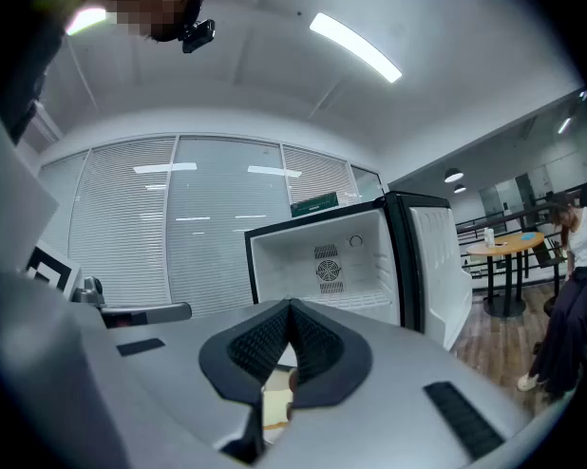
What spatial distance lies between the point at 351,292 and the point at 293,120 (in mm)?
2166

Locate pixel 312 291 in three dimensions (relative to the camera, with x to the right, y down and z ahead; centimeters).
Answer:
(7.5, 23.3, 55.7)

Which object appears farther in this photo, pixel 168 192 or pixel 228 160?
pixel 228 160

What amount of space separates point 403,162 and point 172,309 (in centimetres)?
307.1

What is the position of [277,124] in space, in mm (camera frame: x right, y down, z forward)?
(-198, -1388, 1545)

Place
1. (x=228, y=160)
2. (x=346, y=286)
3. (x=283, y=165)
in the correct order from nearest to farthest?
(x=346, y=286) → (x=228, y=160) → (x=283, y=165)

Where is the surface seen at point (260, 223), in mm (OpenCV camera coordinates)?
(-287, -95, 1235)

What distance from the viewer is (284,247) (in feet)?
1.962

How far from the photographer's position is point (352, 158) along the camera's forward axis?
6.634 ft

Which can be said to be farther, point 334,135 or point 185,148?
point 334,135

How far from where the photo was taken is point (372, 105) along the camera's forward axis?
66.36 inches

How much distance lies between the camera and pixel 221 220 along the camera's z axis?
43.46 inches

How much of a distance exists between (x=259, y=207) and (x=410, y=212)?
1166mm

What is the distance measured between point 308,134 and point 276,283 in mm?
1992

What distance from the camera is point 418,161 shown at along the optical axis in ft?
5.766

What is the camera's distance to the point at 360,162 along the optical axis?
2.086m

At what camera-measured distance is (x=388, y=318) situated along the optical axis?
31.4 cm

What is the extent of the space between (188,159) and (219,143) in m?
0.349

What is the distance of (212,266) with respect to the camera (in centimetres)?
101.0

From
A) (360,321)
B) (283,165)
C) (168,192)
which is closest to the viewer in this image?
(360,321)

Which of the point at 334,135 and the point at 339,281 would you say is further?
the point at 334,135

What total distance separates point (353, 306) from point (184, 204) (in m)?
1.309

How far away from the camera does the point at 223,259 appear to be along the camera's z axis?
1.056 metres
